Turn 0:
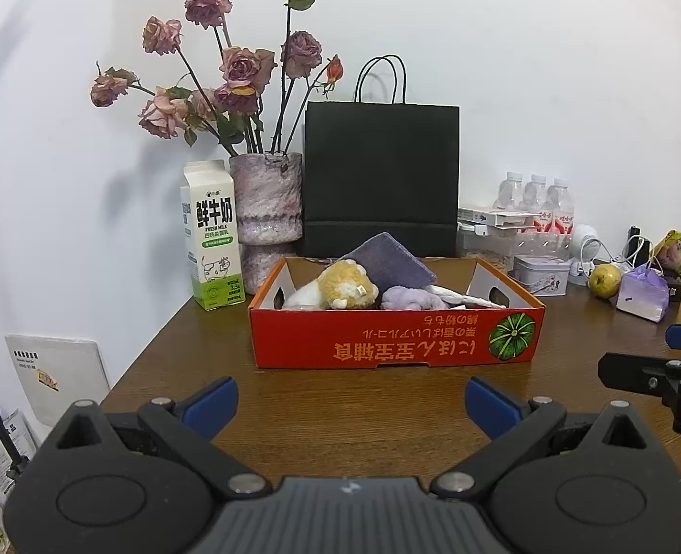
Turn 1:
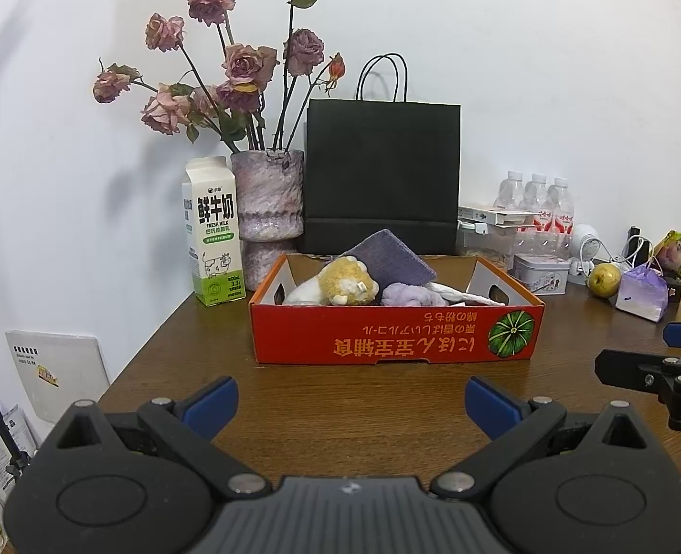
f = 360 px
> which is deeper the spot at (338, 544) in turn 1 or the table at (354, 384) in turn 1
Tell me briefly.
The table at (354, 384) in turn 1 is more distant.
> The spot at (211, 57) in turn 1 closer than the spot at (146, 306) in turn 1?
Yes
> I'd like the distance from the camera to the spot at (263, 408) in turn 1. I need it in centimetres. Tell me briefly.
Roughly 30.8cm from the viewpoint.
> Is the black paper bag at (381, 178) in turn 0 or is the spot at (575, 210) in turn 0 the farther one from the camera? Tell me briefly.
The farther one is the spot at (575, 210) in turn 0.
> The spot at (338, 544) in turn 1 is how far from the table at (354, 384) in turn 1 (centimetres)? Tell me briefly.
Around 31.4cm.
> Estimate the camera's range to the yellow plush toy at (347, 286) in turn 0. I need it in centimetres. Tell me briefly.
It's 39.7cm away.
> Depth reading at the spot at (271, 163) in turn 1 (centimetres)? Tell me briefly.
Maybe 53.3cm.
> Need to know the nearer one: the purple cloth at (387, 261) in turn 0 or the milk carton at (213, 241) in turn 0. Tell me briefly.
The purple cloth.
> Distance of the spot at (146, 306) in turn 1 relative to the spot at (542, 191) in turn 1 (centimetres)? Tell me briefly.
Close to 90.9cm.
